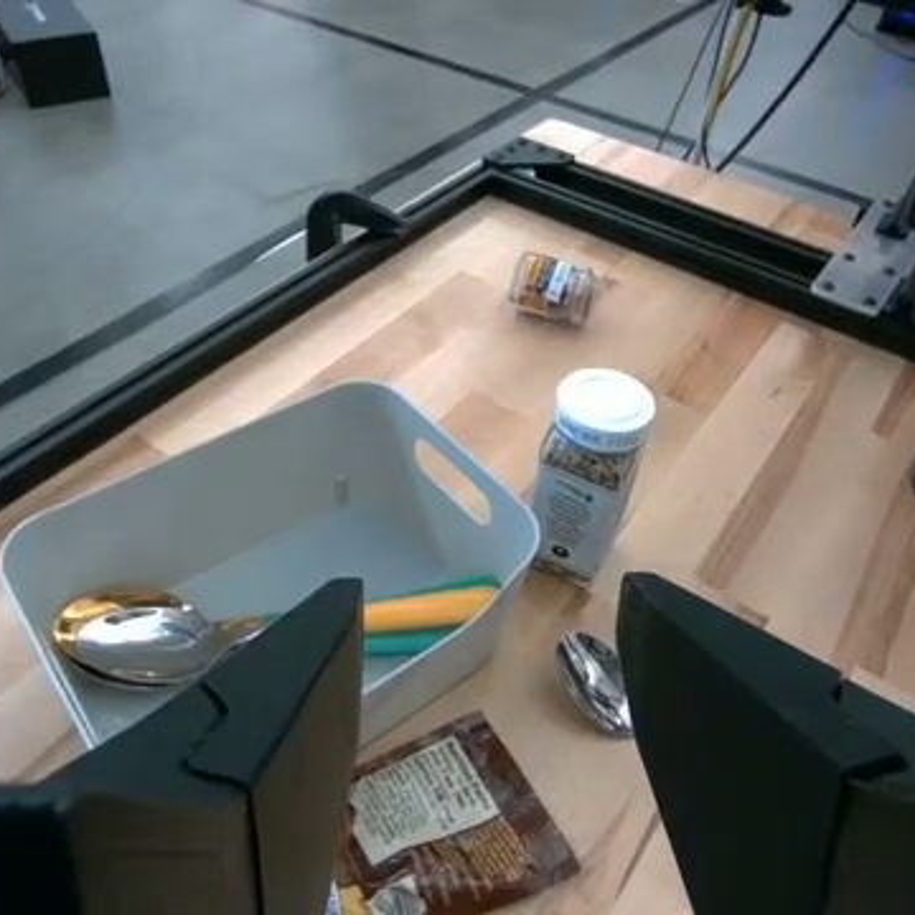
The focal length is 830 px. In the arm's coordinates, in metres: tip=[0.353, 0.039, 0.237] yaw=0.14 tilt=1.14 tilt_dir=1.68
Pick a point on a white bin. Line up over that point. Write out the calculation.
White bin: at (285, 550)
Where the gripper would land: below the image
Gap right in the image ~ -0.067 m
Gap up in the image ~ 0.211 m
Image right, in the arm's axes = (cos(yaw), sin(yaw)) = (cos(0.14), sin(0.14)) = (0.990, 0.140)
Image up, in the arm's axes = (-sin(yaw), cos(yaw)) = (-0.140, 0.990)
Move = gap right * image right + gap up * image up = -0.067 * (0.990, 0.140) + 0.211 * (-0.140, 0.990) = (-0.096, 0.200) m
Goal = tip + move = (0.353, 0.039) + (-0.096, 0.200) = (0.257, 0.239) m
Distance to move = sqrt((-0.096)**2 + 0.200**2) = 0.222 m
Lined up before moving (within 0.02 m)? 0.222 >= 0.02, so no
